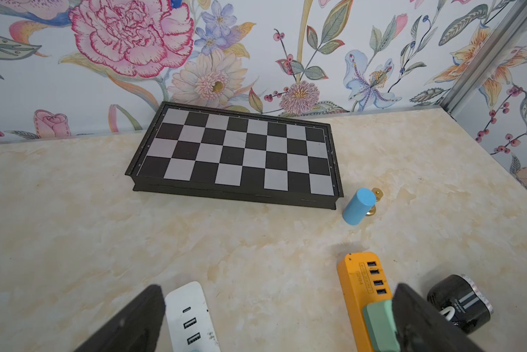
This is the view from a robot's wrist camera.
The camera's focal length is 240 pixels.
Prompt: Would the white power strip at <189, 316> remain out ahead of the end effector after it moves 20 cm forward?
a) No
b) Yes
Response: a

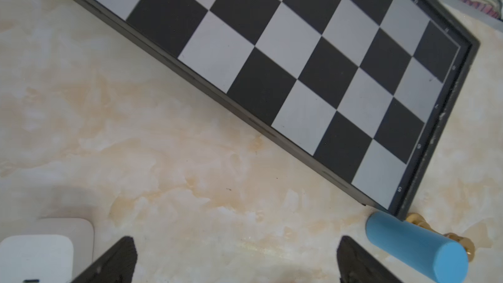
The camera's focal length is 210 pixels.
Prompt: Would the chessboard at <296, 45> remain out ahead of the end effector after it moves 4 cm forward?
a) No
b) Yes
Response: b

